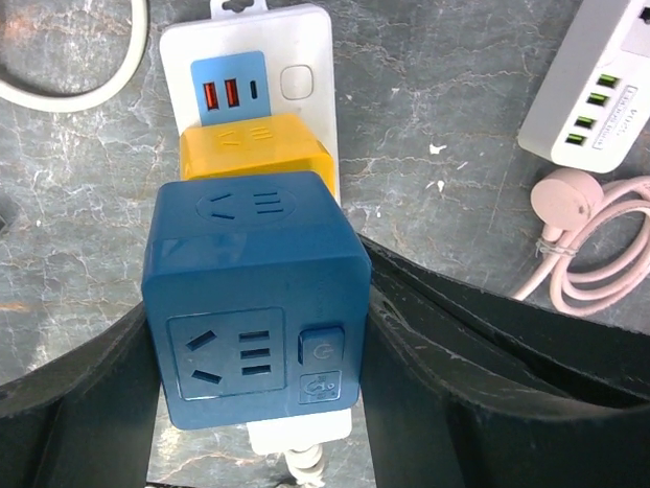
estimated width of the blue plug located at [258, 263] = 57 mm
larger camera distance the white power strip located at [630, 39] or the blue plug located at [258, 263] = the white power strip
